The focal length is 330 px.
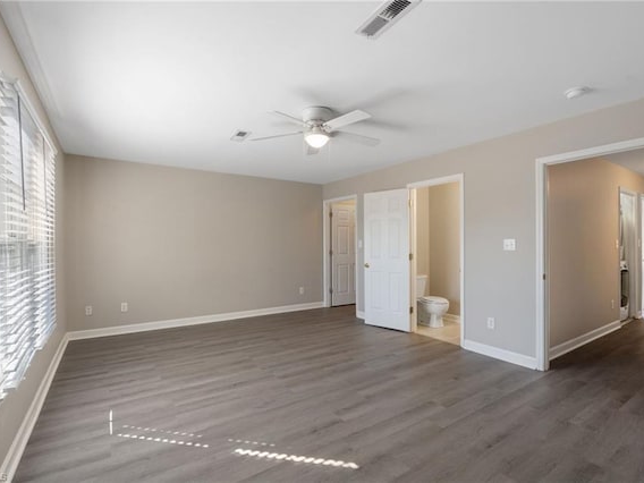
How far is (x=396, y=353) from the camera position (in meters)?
3.90

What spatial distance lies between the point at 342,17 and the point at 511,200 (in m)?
2.79

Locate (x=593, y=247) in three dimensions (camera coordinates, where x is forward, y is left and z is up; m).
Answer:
(4.42, -3.61, -0.08)

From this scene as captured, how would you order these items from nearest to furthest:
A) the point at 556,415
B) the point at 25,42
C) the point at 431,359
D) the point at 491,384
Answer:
the point at 25,42 → the point at 556,415 → the point at 491,384 → the point at 431,359

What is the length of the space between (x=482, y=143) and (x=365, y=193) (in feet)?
6.86

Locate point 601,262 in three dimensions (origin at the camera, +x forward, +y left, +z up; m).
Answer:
(4.56, -3.83, -0.29)

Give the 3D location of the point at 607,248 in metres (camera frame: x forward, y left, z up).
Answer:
(4.67, -4.01, -0.10)

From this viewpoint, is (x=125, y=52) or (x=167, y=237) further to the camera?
(x=167, y=237)

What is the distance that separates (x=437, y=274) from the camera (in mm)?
5796

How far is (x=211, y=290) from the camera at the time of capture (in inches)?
216

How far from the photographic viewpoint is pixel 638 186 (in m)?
5.49

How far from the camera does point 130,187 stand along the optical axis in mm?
4854

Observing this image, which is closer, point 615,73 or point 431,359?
point 615,73

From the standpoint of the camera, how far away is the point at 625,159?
14.7 ft

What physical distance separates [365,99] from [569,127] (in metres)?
2.03

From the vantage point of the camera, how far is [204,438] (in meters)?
2.20

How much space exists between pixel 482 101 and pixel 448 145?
129cm

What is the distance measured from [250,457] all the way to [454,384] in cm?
192

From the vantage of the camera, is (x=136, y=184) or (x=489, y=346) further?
(x=136, y=184)

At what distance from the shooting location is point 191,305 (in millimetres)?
5301

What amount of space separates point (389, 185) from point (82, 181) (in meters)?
4.40

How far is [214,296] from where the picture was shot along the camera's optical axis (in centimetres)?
551

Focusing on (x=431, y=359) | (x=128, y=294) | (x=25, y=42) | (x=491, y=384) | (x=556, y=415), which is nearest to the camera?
(x=25, y=42)
